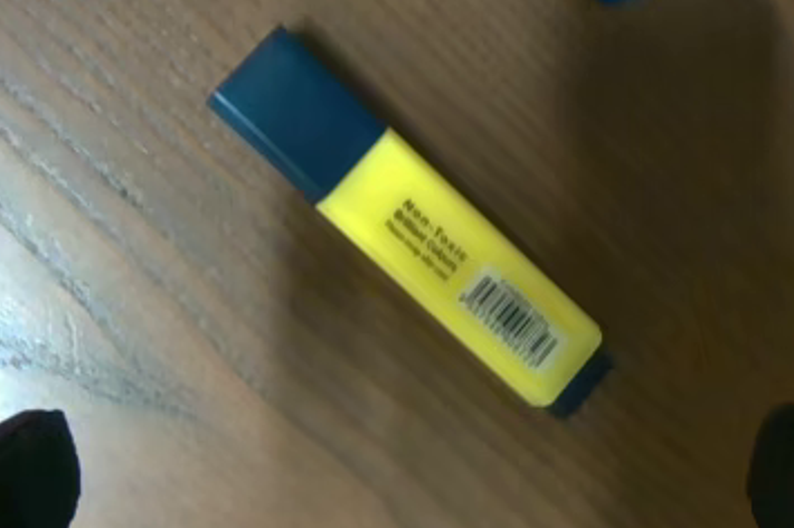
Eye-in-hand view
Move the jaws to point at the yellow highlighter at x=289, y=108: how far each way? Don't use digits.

Left one inch, up one inch.

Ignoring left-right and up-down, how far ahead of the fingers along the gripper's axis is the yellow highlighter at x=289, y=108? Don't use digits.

Three inches.

